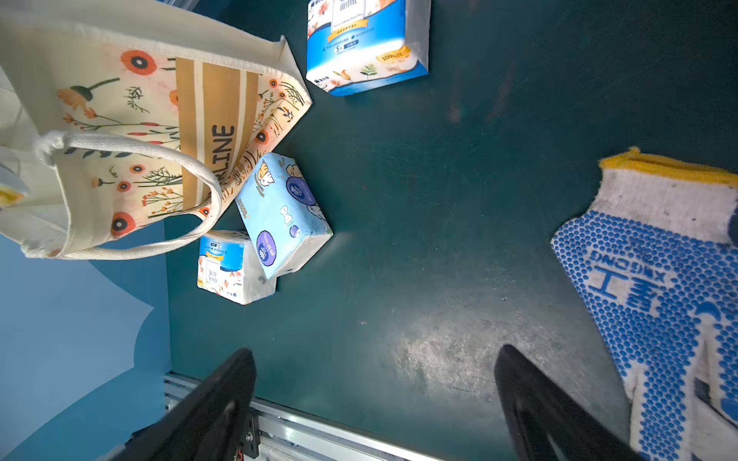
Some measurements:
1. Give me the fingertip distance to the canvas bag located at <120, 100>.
13.7 inches
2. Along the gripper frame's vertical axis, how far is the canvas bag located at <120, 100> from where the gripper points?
up 2.8 inches
